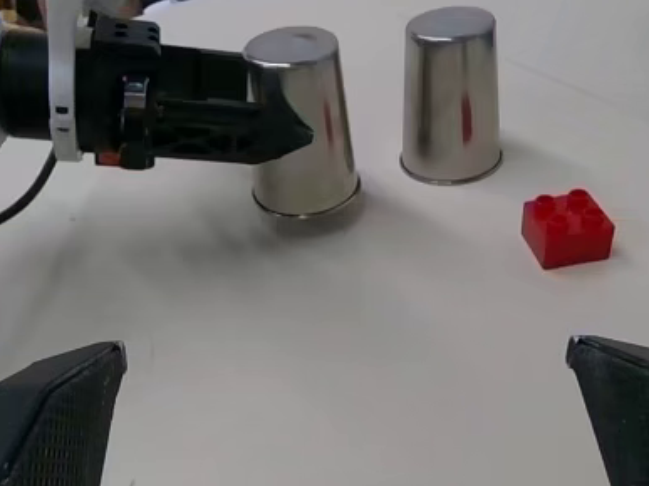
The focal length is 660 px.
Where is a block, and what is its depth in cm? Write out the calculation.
Location: (567, 230)
Opposite edges: (524, 235), (610, 221)
Span in the image = √((610 - 524)² + (235 - 221)²) = 87 px
Actual span ≈ 3.7 cm
Depth = focal length · actual span / span in the image = 660 · 3.7 / 87 = 28.1 cm
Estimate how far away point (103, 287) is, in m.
0.340
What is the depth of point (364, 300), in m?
0.302
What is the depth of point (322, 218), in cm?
35.4
